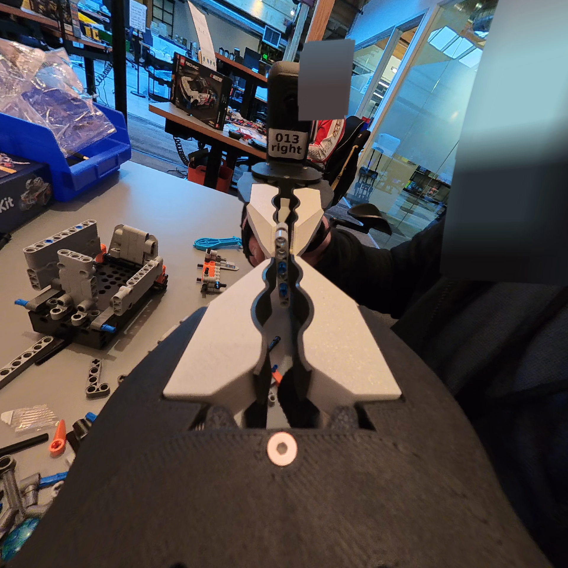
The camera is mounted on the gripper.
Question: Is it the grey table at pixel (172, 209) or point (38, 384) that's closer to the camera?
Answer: Point (38, 384).

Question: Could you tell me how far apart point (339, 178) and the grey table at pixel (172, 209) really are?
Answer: About 1799 mm.

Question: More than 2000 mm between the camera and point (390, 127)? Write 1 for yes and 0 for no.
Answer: 1

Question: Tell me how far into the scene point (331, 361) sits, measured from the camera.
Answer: About 72 mm.

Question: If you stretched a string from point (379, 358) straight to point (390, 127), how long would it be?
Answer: About 4589 mm.

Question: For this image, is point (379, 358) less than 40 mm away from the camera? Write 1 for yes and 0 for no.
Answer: 0

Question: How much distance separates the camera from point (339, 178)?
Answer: About 1958 mm.

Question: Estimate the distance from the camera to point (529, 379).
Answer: About 191 mm.

